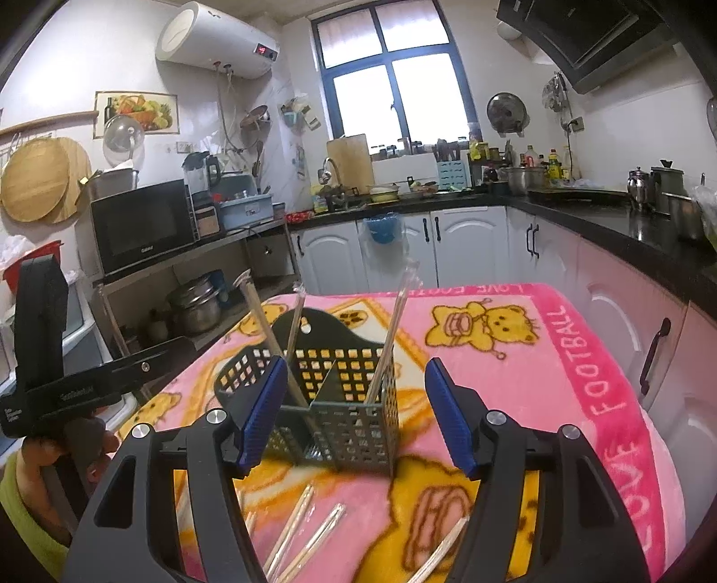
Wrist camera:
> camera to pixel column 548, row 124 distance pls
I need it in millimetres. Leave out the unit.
1261
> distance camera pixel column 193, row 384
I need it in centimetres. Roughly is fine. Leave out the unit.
45
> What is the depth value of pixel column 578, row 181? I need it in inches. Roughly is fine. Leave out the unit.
39
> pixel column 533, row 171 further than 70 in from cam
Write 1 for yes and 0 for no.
0
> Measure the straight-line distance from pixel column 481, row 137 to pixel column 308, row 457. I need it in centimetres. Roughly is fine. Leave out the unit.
203
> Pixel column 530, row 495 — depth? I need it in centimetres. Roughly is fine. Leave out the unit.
16
